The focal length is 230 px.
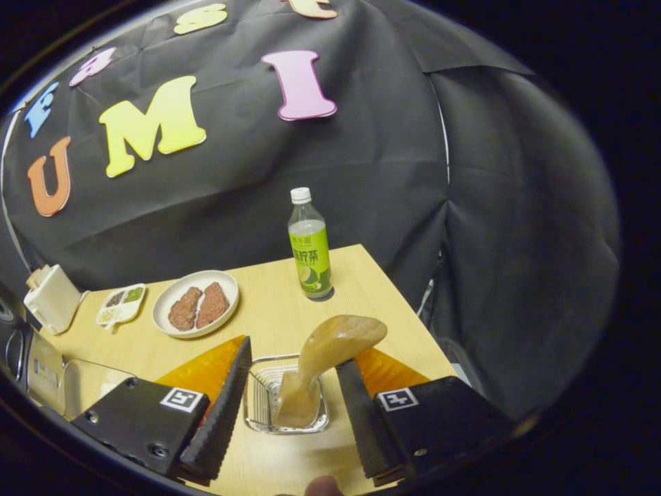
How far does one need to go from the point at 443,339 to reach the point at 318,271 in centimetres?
97.5

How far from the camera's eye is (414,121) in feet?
1.914

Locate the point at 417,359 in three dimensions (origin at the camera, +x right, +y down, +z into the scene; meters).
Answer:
(0.130, 0.171, 0.257)

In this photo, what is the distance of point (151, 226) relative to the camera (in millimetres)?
508

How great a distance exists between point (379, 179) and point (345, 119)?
0.759ft

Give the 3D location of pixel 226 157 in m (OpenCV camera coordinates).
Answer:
(-0.274, -0.288, 0.512)

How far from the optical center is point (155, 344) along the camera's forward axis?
285 millimetres

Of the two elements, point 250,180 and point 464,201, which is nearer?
point 250,180

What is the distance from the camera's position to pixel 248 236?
0.629 meters

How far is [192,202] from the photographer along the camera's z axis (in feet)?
1.740

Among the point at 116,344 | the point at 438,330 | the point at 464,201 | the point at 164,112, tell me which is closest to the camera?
the point at 116,344

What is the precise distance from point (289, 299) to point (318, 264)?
0.109 meters

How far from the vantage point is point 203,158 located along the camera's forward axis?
1.613ft

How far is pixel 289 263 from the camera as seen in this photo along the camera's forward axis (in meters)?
0.514

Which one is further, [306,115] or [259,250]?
[259,250]

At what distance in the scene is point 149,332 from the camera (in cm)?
31.0

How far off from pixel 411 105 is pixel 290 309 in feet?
2.541

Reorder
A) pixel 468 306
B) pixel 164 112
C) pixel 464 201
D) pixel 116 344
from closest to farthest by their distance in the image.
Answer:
pixel 116 344 < pixel 164 112 < pixel 464 201 < pixel 468 306

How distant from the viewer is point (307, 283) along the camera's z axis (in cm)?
37.8

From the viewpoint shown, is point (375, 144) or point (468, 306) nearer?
point (375, 144)

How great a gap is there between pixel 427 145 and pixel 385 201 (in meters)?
0.281

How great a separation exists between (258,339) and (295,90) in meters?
0.701

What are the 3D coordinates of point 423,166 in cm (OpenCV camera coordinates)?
(32.7, -30.7, 65.8)
